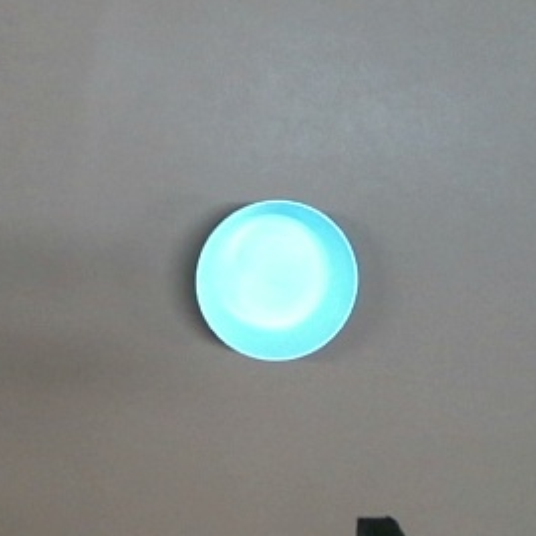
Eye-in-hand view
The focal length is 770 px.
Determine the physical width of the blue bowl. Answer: 12.1 centimeters
